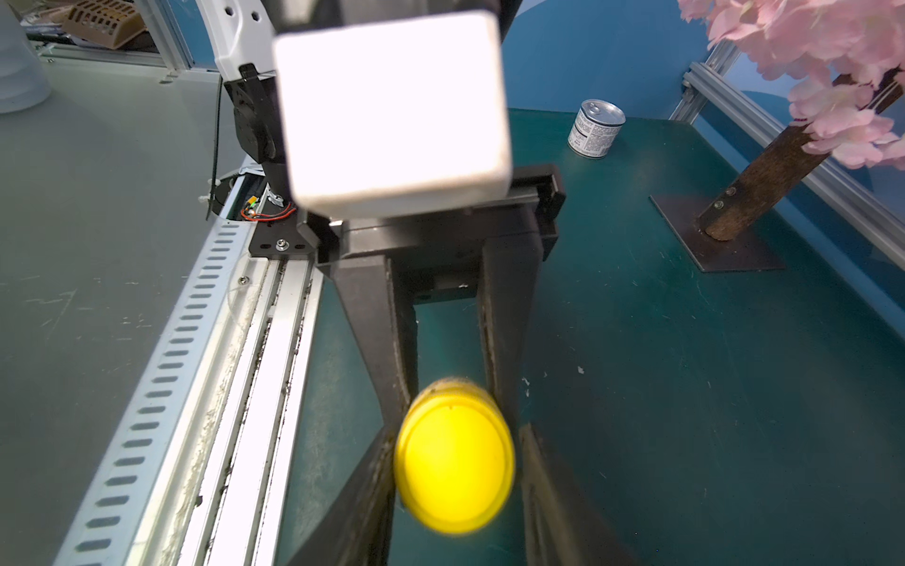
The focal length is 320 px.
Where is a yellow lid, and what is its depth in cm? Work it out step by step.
Pixel: (454, 445)
Edge pixels: (395, 456), (514, 456)
Apparent span = 514 - 395 = 119 px
Real span ≈ 3.2 cm
Depth = focal length · real span / apparent span = 320 · 3.2 / 119 = 8.6 cm
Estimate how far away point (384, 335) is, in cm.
11.7
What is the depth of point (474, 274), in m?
0.147
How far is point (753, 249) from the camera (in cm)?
46.9
